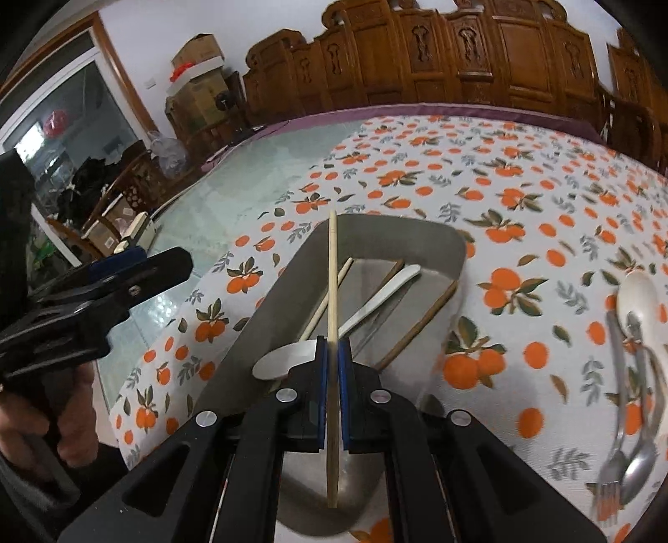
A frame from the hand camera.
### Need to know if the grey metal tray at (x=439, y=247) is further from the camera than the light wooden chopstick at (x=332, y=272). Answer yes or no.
Yes.

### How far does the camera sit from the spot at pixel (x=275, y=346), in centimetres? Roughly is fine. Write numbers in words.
Nineteen centimetres.

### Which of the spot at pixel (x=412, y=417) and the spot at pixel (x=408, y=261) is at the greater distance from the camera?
The spot at pixel (x=408, y=261).

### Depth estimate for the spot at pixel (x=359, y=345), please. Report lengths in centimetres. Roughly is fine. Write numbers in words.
Nineteen centimetres.

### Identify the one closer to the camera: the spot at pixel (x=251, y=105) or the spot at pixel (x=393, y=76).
The spot at pixel (x=393, y=76).

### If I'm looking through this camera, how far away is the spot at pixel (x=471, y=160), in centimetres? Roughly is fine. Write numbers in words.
Thirty centimetres.

